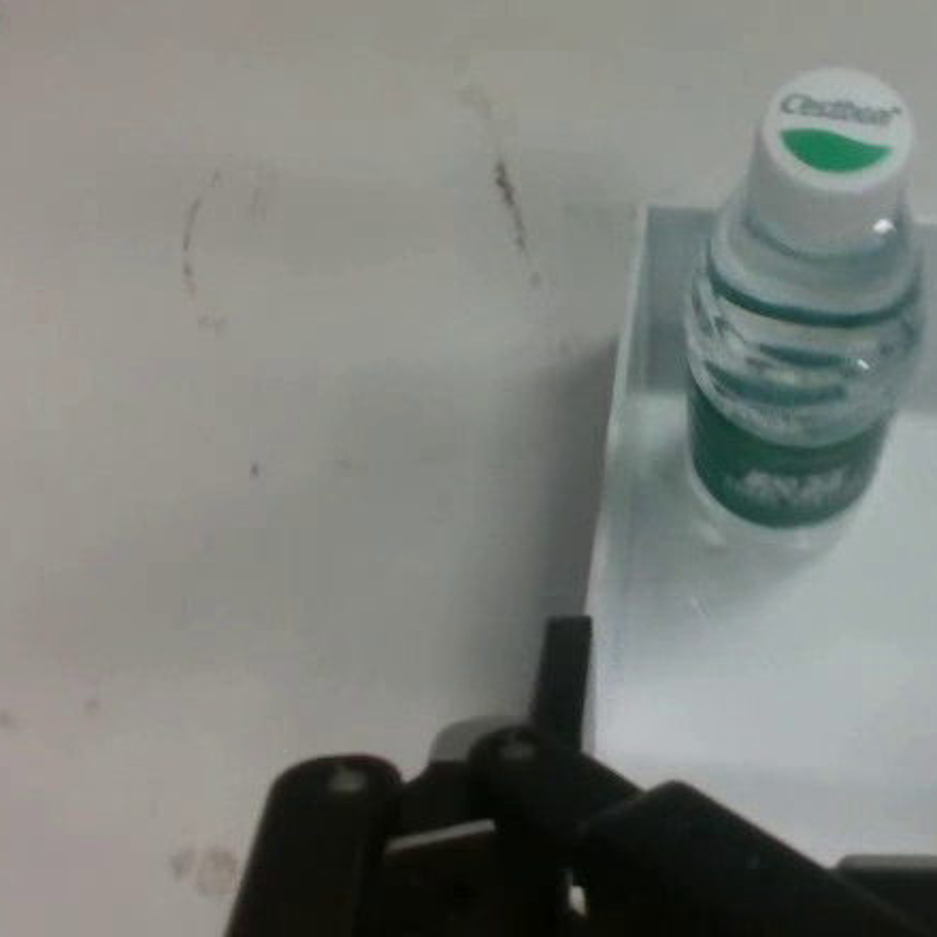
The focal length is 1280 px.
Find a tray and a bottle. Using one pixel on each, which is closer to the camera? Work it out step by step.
Tray: pixel (929, 686), depth ≈ 39.6 cm
Bottle: pixel (808, 286), depth ≈ 30.1 cm
Compare the depths: 30.1 < 39.6
Closer: bottle
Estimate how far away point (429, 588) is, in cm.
41.3
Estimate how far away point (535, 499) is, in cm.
42.5
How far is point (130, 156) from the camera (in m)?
0.483
